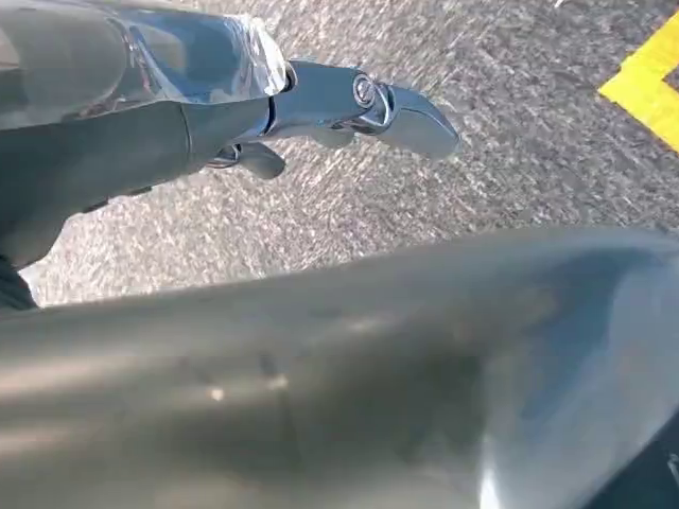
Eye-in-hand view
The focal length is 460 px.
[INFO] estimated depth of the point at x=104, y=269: 977 millimetres.
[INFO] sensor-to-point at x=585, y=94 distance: 494 millimetres.
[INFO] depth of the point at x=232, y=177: 777 millimetres.
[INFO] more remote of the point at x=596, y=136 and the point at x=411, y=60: The point at x=411, y=60.
